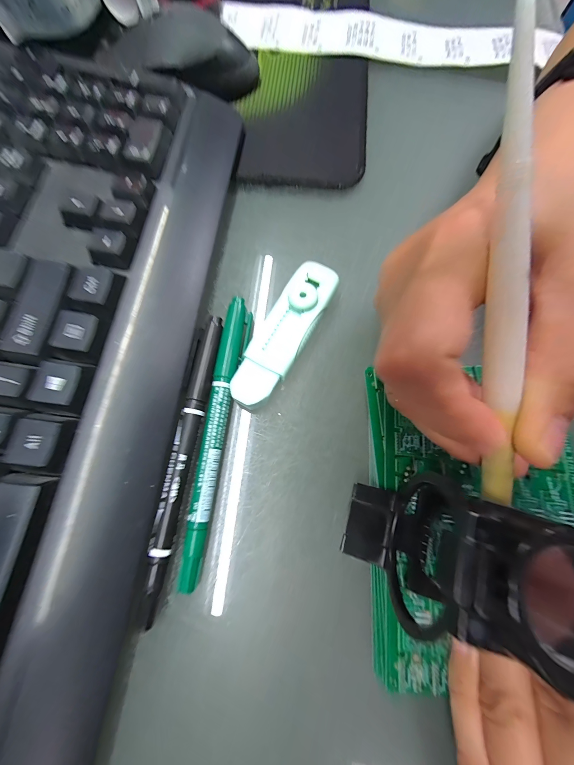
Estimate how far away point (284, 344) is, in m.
0.141
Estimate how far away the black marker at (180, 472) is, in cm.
13.3
